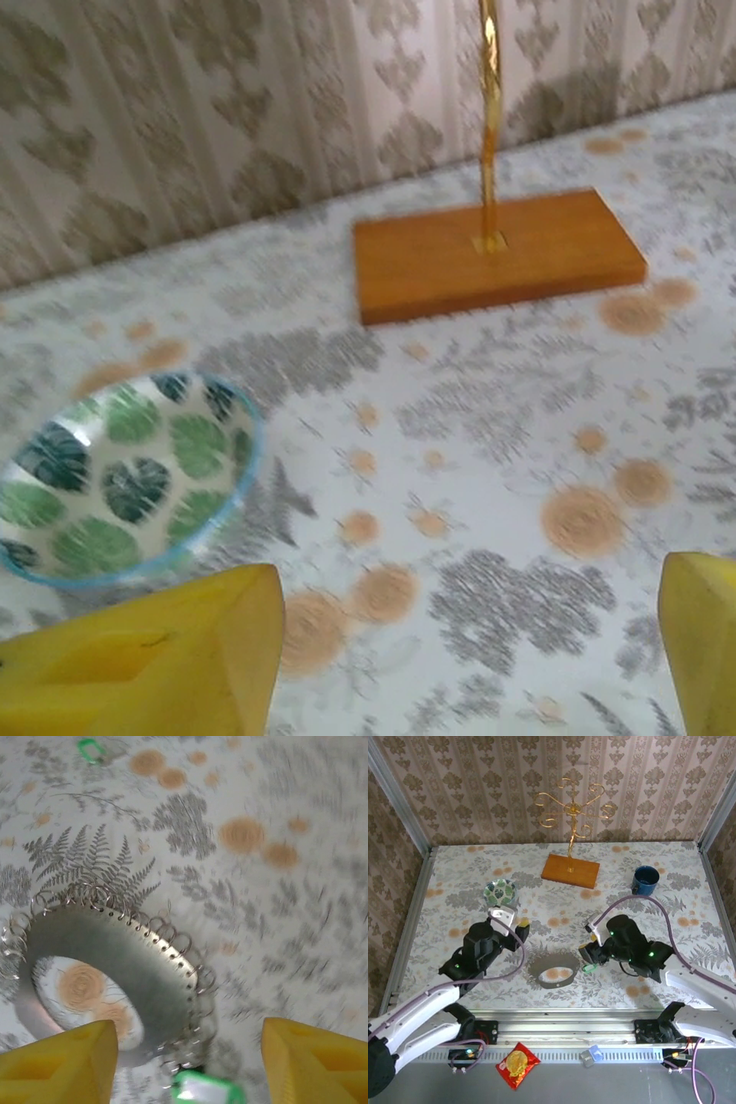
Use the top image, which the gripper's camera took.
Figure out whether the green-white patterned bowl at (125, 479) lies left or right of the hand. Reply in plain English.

With respect to the fingers, the green-white patterned bowl at (125, 479) is located on the left.

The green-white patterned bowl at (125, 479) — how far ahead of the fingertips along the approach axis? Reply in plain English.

The approach depth from the fingertips to the green-white patterned bowl at (125, 479) is about 198 mm.

